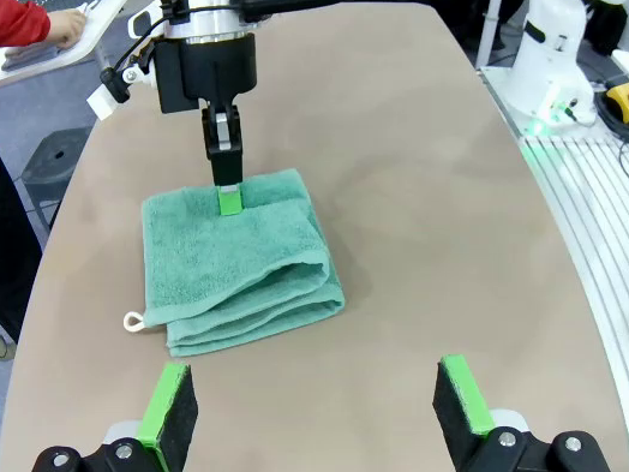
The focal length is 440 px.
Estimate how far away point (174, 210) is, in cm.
43.4
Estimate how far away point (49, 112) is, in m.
2.179
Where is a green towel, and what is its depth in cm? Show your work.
Location: (232, 280)
Edges: (145, 283), (324, 238)
Apparent size = sqrt((324 - 145)^2 + (283 - 238)^2) = 185 px
Actual size: about 17.4 cm
Depth = focal length * actual size / apparent size = 440 * 17.4 / 185 = 41.4 cm
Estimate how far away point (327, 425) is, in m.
0.336
